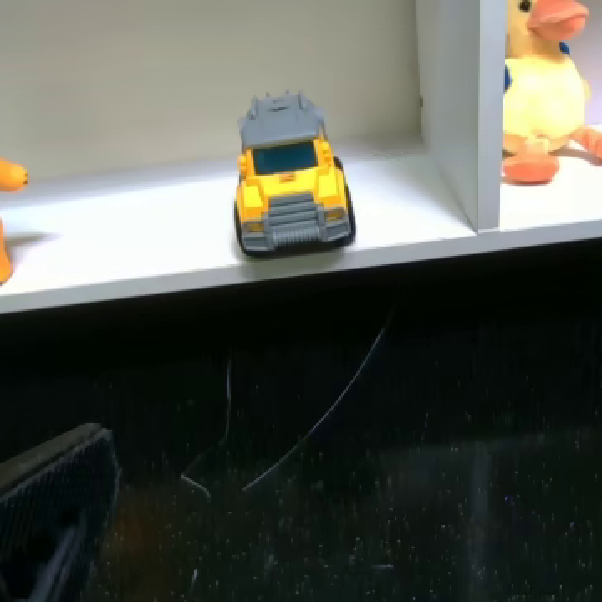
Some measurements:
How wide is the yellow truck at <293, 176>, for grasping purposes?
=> 5.4 centimeters
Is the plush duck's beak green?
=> No, its beak is orange.
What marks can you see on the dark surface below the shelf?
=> Thin, pale scratch-like lines and small specks
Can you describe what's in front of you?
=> A white shelf with a vertical divider holds a toy vehicle, a plush duck to its right, and part of an orange object at the left edge. Below the shelf is a dark, speckled surface, and a black ridged object pokes in at the lower left.
